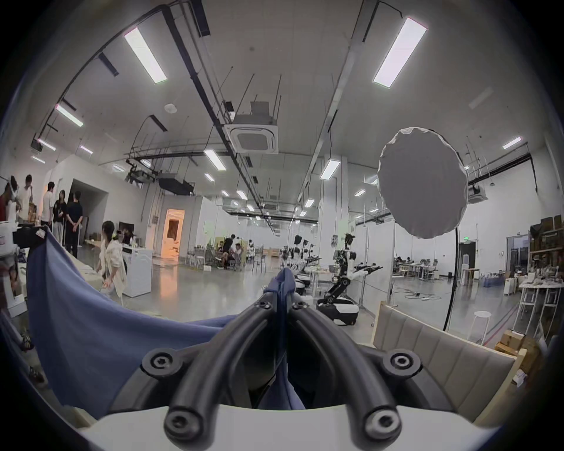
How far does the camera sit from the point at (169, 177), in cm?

The point at (169, 177) is at a depth of 560.8cm.

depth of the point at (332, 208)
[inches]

The point at (332, 208) is at a depth of 257.0in.

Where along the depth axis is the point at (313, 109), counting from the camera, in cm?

Relative to the camera, the point at (313, 109) sits at a depth of 430.9cm.

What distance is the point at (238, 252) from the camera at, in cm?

In this image, the depth of the point at (238, 252) is roughly 706.7cm.

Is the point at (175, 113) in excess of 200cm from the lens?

Yes.

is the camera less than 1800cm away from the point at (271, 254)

Yes.

